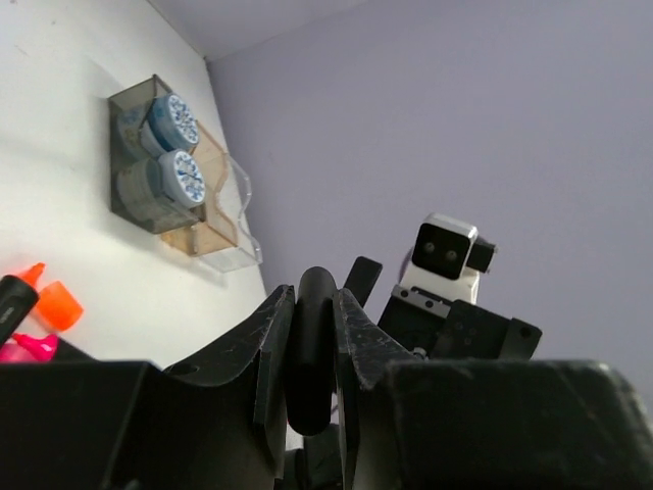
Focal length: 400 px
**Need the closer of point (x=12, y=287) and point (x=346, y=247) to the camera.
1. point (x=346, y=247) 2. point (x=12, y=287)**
2

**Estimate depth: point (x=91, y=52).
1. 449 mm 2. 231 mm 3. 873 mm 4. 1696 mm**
1

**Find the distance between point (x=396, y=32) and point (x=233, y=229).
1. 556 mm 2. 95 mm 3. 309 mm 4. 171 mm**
1

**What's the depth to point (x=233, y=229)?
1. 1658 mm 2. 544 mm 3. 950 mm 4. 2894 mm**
2

